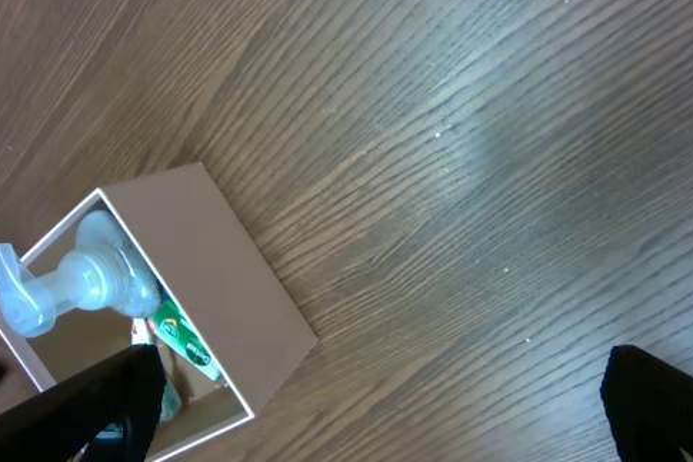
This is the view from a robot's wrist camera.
How far does the hand have to reach forward to get level with the bottle at pixel 102,278? Measure in cm. Answer in a sentence.
For the fingertips to be even with the bottle at pixel 102,278, the arm must advance 17.9 centimeters.
What's the forward offset of the green soap packet at pixel 169,325 from the fingertips along the tool axis? Measure in cm. Answer in a sentence.
Only counting the approach direction, the green soap packet at pixel 169,325 is forward of the fingertip plane by 26.1 centimeters.
Where does the bottle at pixel 102,278 sit laterally compared with the fingertips? Measure in cm. Answer in a sentence.
The arm's lateral step to align the jaws with the bottle at pixel 102,278 is 17.9 centimeters to the left.
Where's the green soap packet at pixel 169,325 relative to the claw, left or right? Answer in a sentence.
To line up with the green soap packet at pixel 169,325, the gripper must shift left.
